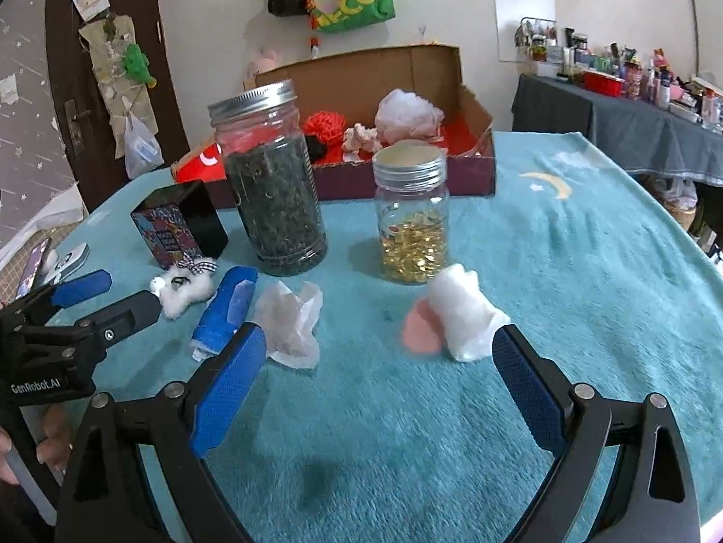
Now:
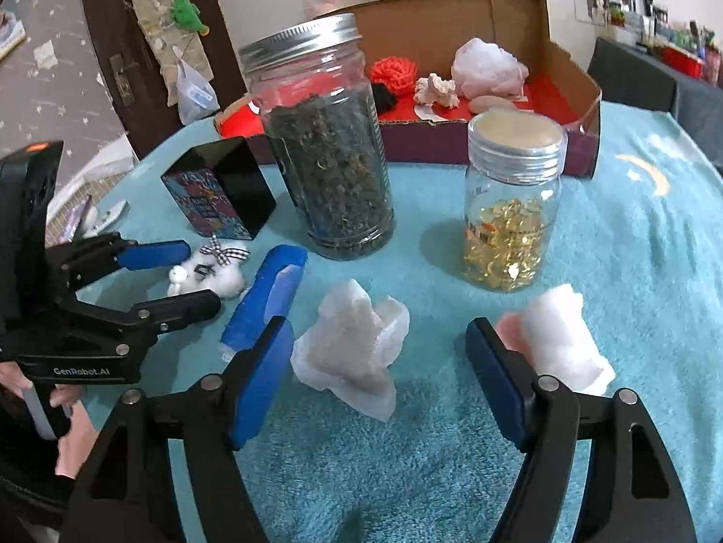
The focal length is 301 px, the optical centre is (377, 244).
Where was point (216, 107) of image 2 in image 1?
[161, 161]
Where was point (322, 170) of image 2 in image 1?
[268, 199]
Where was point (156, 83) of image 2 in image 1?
[104, 135]
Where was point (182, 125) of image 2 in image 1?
[129, 178]
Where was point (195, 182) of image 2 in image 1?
[162, 217]
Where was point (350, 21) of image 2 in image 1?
[289, 86]
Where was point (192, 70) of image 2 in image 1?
[138, 122]
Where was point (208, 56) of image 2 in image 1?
[154, 109]
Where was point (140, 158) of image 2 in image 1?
[89, 210]
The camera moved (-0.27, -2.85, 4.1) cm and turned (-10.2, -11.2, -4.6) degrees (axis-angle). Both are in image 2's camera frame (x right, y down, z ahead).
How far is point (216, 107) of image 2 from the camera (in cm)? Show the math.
In image 1: (161, 161)
Lens distortion: too large to triangulate
Depth ≈ 119.0 cm
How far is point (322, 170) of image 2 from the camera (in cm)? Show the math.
In image 1: (268, 199)
Lens distortion: small
Corrected for the turn = (268, 199) rotated by (10.2, 11.2, 4.6) degrees = (334, 139)
Shift in y = 139 - 170 = -31 px
Pixels from centre = 139 - 244 = -105 px
Depth = (focal length × move down - pixels from centre × move ahead) / shift = (301 × (-2.85) - (-105) × 4.1) / (-31) = (-857.85 - (-430.5)) / (-31) = -427.35 / (-31) = 13.8 cm
